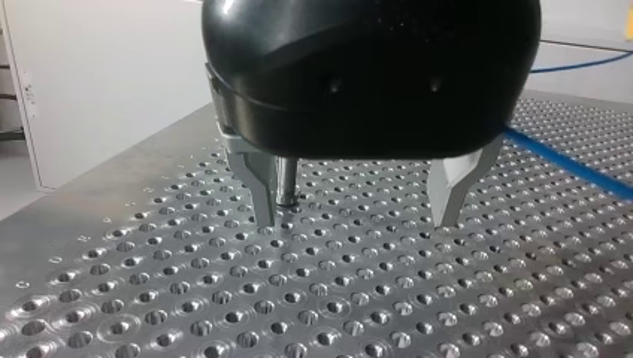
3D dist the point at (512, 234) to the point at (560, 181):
121 millimeters.
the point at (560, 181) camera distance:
369 millimeters.
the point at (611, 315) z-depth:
221 millimeters.
